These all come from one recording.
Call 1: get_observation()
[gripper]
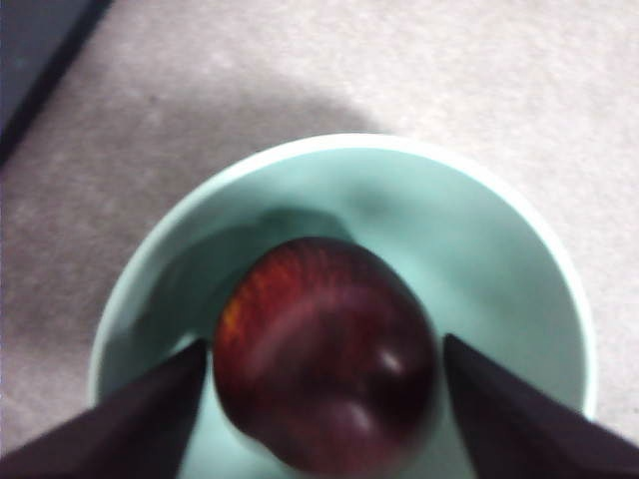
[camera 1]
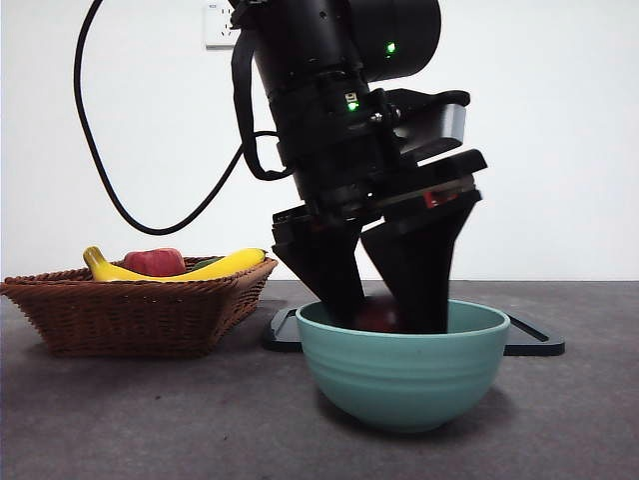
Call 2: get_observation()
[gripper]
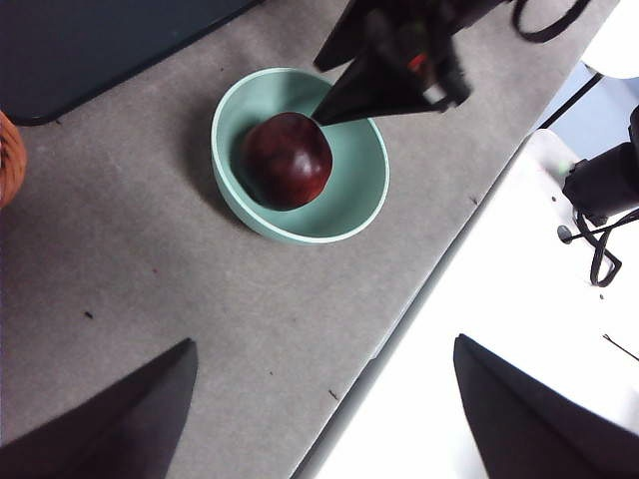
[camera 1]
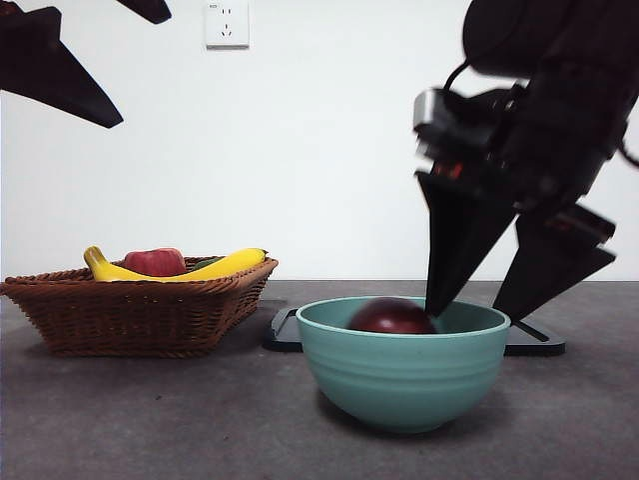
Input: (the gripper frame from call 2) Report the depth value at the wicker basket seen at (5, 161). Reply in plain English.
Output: The estimated depth of the wicker basket seen at (5, 161) from the camera is 21 centimeters.
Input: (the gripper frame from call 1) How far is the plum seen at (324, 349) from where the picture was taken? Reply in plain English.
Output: The plum seen at (324, 349) appears at a camera distance of 10 centimeters.
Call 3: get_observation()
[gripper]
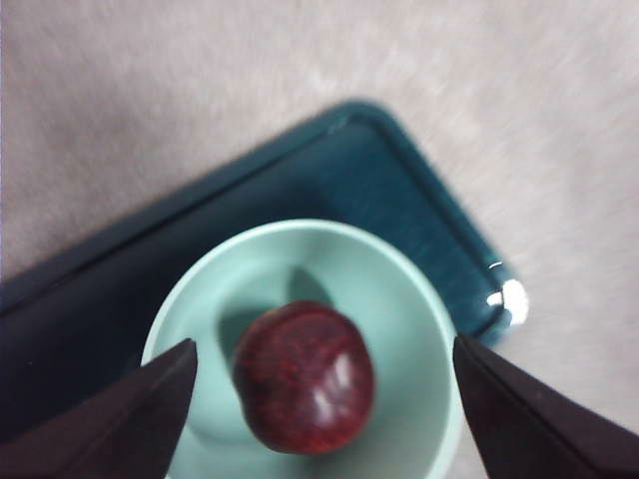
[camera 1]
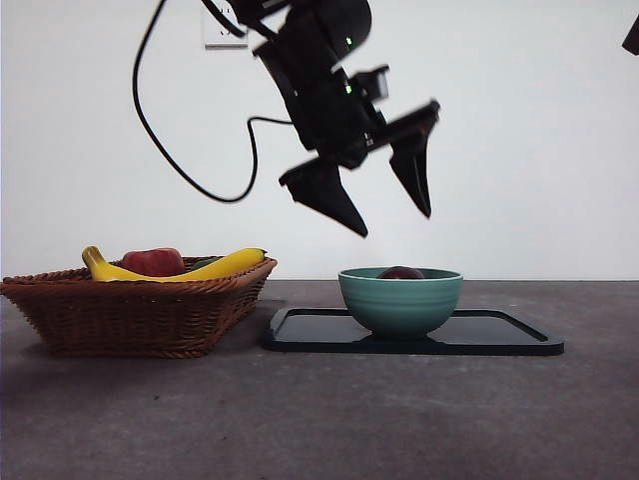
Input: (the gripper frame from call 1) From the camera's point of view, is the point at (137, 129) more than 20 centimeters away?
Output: No
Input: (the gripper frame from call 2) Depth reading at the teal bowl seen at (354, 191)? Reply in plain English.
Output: Along the camera's viewing axis, the teal bowl seen at (354, 191) is 33 centimeters out.
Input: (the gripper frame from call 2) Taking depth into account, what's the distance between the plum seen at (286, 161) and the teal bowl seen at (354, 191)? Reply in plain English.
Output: The actual distance between the plum seen at (286, 161) and the teal bowl seen at (354, 191) is close to 7 centimeters.
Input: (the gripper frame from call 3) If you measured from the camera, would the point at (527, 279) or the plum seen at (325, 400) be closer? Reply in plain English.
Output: Out of the point at (527, 279) and the plum seen at (325, 400), closest to the camera is the plum seen at (325, 400).
